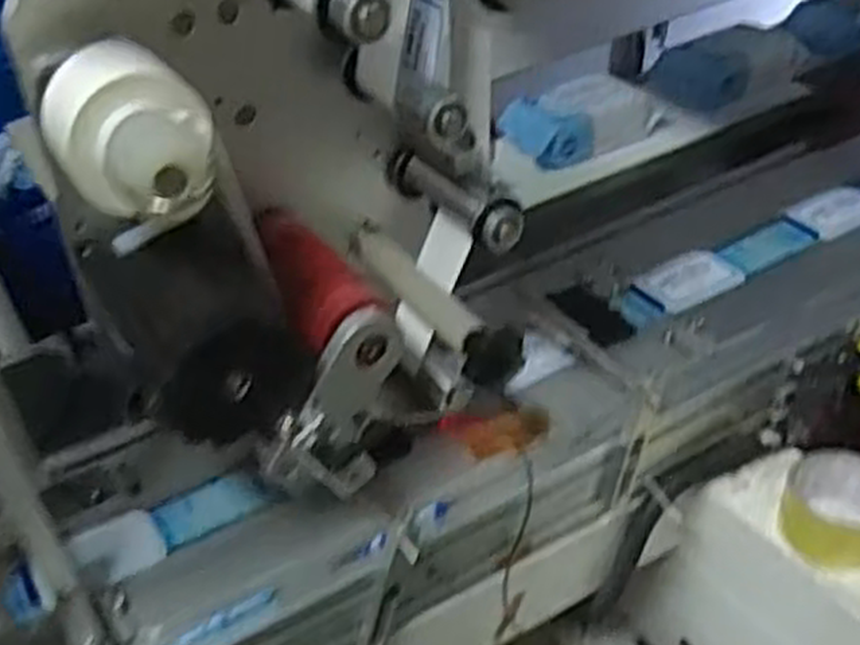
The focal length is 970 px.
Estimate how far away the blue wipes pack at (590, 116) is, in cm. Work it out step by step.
Opposite edges: (510, 144), (652, 96)
Actual span ≈ 18.2 cm
Apparent span = √((652 - 510)² + (144 - 96)²) = 150 px
Depth = focal length × actual span / apparent span = 970 × 18.2 / 150 = 117.7 cm
